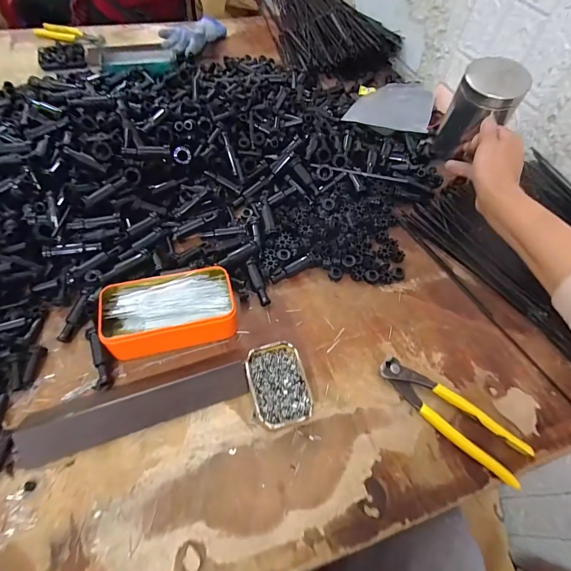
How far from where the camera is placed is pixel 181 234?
1.608ft

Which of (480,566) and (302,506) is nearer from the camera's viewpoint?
(302,506)

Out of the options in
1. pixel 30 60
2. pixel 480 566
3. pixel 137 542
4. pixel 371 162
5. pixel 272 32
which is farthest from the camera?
pixel 272 32

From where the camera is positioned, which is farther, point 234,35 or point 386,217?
point 234,35

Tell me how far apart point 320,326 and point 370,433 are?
0.439 feet

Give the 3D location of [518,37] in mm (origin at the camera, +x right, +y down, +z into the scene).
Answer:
(362, -386, 540)

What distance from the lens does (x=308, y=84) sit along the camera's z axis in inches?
28.58

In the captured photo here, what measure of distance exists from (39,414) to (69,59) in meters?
0.746

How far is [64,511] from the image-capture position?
31.1 cm

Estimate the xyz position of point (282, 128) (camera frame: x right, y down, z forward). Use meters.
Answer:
(-0.005, -0.256, 0.566)

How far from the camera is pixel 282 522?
318mm

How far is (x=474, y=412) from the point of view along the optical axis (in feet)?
1.211

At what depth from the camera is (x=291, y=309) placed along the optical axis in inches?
17.57

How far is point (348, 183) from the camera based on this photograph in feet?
1.750

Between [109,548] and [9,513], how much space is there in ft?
0.320

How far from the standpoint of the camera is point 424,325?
1.445ft

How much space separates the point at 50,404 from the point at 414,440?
384 mm

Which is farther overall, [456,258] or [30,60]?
[30,60]

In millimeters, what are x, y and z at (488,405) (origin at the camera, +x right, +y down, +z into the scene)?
(227, 134, 388)

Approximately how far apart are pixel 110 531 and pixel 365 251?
41.9cm

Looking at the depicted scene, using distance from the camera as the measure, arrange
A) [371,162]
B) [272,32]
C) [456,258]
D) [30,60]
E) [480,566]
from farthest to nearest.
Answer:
[272,32] → [30,60] → [371,162] → [456,258] → [480,566]

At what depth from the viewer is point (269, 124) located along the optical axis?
1.852 ft

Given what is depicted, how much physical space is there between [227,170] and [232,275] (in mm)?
191
